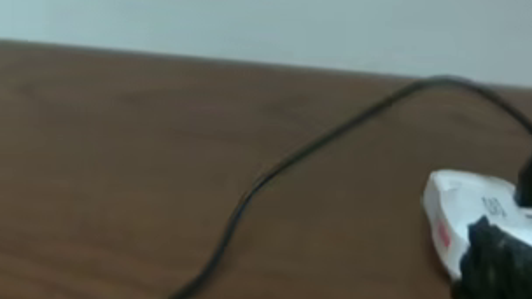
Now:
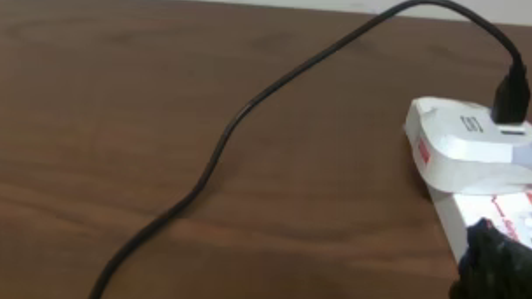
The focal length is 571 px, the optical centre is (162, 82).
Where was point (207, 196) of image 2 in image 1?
[219, 274]
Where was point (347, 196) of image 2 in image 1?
[364, 278]
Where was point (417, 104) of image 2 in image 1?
[436, 179]
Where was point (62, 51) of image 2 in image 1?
[73, 111]
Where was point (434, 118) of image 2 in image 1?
[454, 198]
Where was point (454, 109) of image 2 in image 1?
[475, 188]
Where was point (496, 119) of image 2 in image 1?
[519, 202]
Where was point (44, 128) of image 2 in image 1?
[53, 195]
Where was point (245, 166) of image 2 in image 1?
[258, 242]
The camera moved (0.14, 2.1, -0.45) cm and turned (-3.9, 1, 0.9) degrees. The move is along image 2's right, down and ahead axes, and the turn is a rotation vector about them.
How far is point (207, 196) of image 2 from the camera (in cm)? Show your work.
In image 1: (219, 274)
Lens distortion: small
With the camera's turn undone = (219, 274) rotated by (3.9, -1, -0.9) degrees = (211, 231)
Shift in y = 231 - 196 = 35 px
Pixels from centre = 231 - 82 = 149 px
Depth = (focal length × move down - pixels from centre × move ahead) / shift = (571 × 2.1 - 149 × (-0.45)) / 35 = (1199.1 - (-67.05)) / 35 = 1266.15 / 35 = 36.2 cm
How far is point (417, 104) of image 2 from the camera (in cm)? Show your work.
In image 1: (436, 179)
Lens distortion: small
With the camera's turn undone = (436, 179) rotated by (3.9, -1, -0.9) degrees = (423, 135)
Shift in y = 135 - 104 = 31 px
Pixels from centre = 135 - 82 = 53 px
Depth = (focal length × move down - pixels from centre × move ahead) / shift = (571 × 2.1 - 53 × (-0.45)) / 31 = (1199.1 - (-23.85)) / 31 = 1222.95 / 31 = 39.5 cm
